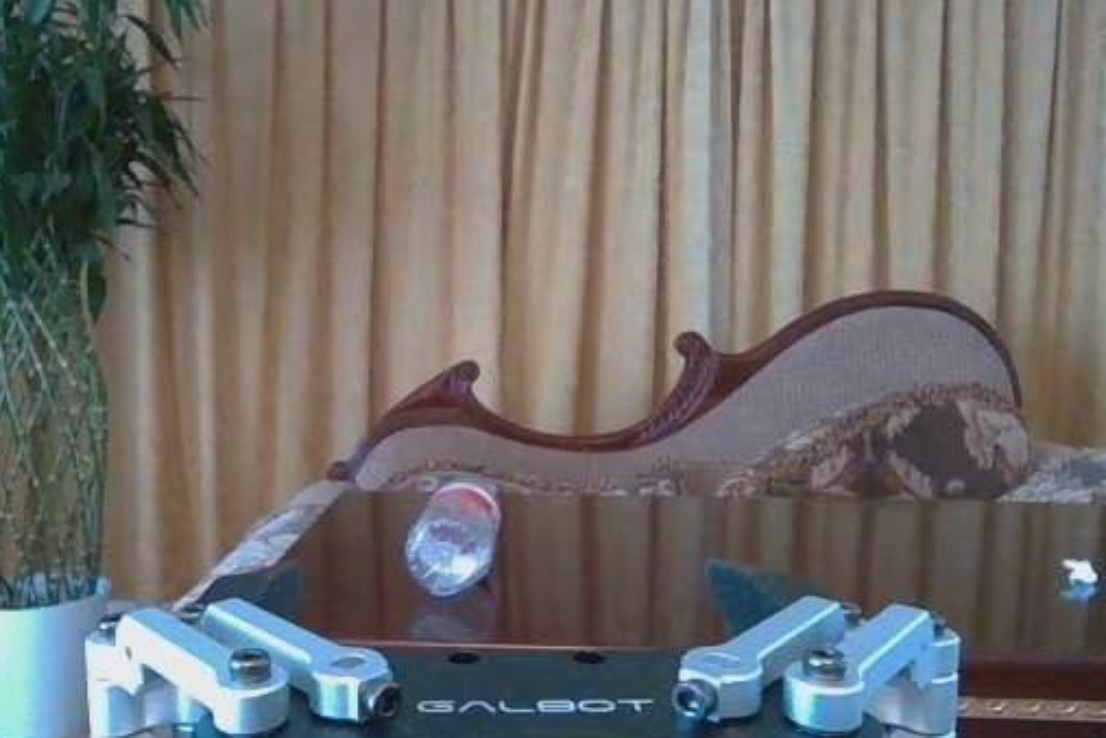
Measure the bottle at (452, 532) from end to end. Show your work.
True span ≈ 8.4 cm
Opposite edges: (452, 483), (452, 594)
Span in the image = 594 − 483 = 111 px
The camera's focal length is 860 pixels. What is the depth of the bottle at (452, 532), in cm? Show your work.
Depth = focal length × true span / span in the image = 860 × 8.4 / 111 = 65.1 cm
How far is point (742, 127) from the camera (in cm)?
262.8
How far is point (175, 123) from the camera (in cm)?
213.6
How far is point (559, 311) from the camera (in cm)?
266.5
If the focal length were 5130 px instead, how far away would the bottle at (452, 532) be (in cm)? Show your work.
Depth = focal length × true span / span in the image = 5130 × 8.4 / 111 = 388.2 cm
